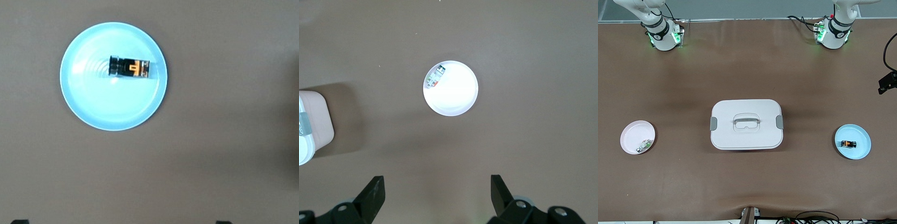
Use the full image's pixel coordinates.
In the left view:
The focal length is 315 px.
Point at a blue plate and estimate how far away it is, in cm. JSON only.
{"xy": [112, 103], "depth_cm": 55.8}
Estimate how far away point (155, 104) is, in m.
0.55
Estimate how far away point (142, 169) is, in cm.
57.4
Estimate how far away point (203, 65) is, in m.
0.55
